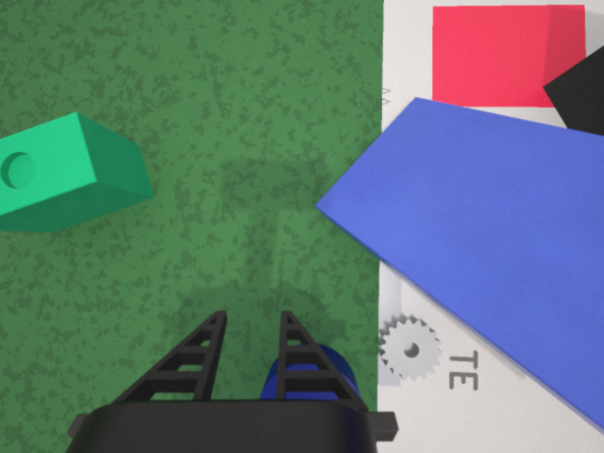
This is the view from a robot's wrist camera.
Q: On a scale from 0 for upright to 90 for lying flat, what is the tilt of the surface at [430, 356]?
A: 90°
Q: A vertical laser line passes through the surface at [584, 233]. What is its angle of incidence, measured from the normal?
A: 40°
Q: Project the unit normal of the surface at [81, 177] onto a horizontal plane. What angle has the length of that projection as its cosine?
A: 90°
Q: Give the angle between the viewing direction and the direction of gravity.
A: 4°
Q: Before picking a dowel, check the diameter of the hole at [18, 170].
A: 1.9cm
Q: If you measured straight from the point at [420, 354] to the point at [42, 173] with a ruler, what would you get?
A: 22.1cm
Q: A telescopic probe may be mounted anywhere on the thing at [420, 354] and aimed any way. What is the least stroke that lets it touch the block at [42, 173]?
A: 16.9cm
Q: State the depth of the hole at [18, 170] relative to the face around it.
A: 0.4cm
